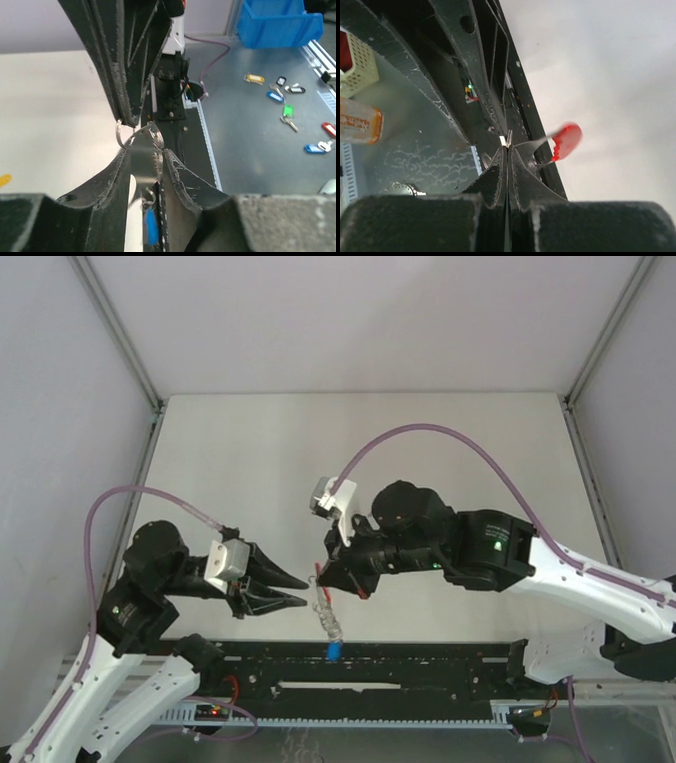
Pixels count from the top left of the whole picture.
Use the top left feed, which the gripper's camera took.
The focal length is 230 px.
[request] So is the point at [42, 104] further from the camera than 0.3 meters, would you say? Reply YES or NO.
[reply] YES
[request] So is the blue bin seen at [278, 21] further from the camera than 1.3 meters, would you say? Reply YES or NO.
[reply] NO
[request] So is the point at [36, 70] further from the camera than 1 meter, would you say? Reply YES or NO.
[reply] NO
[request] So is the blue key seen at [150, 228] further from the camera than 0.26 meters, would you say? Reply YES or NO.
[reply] YES
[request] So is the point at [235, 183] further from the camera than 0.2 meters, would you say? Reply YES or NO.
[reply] YES
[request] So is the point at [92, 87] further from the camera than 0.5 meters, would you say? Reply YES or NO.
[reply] YES
